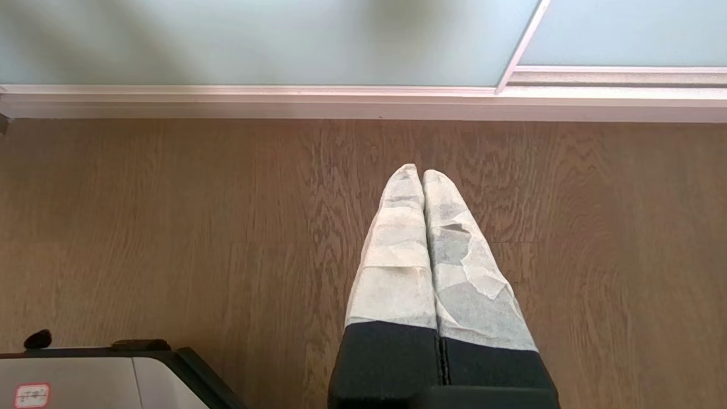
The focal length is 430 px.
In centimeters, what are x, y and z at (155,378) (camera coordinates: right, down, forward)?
(-20.7, 17.5, 42.9)

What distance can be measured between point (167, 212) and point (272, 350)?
0.303m

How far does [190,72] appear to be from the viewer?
0.677m

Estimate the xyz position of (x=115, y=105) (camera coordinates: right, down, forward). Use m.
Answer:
(-0.438, -0.175, 0.760)

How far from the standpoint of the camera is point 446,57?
0.626 meters

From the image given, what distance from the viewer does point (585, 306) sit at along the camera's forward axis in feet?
2.286

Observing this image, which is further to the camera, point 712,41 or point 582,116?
point 582,116

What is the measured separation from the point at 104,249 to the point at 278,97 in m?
0.396

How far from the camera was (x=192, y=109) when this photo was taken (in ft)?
2.525

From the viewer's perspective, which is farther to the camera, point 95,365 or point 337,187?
point 337,187

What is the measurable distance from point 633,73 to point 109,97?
894mm

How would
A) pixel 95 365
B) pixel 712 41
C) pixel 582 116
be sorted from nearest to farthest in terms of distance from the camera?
pixel 95 365
pixel 712 41
pixel 582 116

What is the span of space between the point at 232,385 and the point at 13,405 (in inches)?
11.70

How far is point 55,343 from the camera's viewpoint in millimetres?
701

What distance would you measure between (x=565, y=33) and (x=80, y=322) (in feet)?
2.865

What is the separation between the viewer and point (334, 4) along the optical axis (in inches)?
20.79

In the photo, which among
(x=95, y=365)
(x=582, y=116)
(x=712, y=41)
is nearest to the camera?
(x=95, y=365)

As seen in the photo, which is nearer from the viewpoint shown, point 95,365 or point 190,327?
point 95,365

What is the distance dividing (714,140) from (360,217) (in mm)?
685

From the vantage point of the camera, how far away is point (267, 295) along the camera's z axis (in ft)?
2.333

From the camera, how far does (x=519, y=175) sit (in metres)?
0.752

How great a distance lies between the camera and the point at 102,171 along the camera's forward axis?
2.541ft

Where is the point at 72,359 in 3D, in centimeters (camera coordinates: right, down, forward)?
(-29.2, 15.5, 43.2)
